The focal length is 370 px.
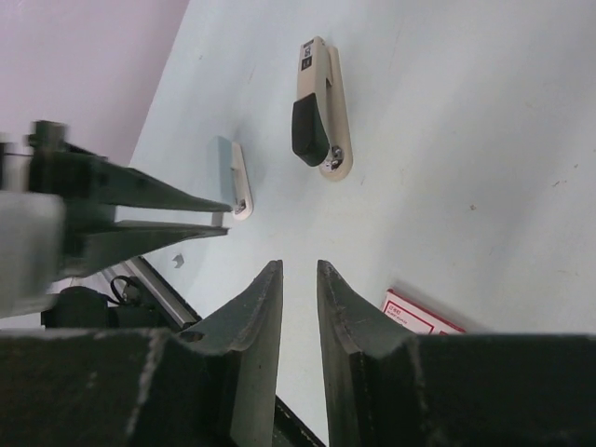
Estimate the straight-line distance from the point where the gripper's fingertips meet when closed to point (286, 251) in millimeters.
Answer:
248

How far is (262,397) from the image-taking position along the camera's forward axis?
0.248 feet

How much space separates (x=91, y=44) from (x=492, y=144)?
1.995 feet

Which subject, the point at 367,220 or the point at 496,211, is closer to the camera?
the point at 496,211

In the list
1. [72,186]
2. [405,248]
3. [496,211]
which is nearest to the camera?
[72,186]

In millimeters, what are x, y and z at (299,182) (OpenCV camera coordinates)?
(-3, -48, 402)

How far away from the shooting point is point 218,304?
1.486 ft

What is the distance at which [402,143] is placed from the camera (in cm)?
33.1

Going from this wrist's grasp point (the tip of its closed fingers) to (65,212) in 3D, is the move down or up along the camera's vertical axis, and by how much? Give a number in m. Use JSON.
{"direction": "up", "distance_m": 0.023}

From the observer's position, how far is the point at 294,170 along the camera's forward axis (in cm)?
40.9

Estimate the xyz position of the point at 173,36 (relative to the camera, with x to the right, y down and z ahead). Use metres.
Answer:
(-0.231, -0.340, 0.648)

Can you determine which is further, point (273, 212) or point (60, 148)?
point (273, 212)

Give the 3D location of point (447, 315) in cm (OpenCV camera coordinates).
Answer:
(11.3, 6.9, 28.1)

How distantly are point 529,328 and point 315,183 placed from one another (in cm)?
23.0

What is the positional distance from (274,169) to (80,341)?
40.4cm

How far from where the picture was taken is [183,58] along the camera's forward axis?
0.613m

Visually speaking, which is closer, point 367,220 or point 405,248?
point 405,248

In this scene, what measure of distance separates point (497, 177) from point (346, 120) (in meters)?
0.160

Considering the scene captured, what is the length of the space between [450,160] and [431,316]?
0.419 ft

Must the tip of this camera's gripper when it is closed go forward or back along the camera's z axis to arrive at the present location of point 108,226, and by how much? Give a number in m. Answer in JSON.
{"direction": "forward", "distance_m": 0.055}

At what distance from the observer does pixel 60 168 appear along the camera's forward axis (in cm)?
17.6

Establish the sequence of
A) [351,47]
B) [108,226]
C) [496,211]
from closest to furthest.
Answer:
[108,226]
[496,211]
[351,47]

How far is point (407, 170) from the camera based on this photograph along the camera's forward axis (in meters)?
0.324

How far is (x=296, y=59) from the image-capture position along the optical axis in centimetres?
43.9

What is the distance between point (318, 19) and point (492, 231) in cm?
31.9

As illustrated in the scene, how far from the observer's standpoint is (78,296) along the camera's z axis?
444 millimetres

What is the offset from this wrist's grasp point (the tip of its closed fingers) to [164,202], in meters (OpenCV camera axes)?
(-0.085, -0.031, 0.077)
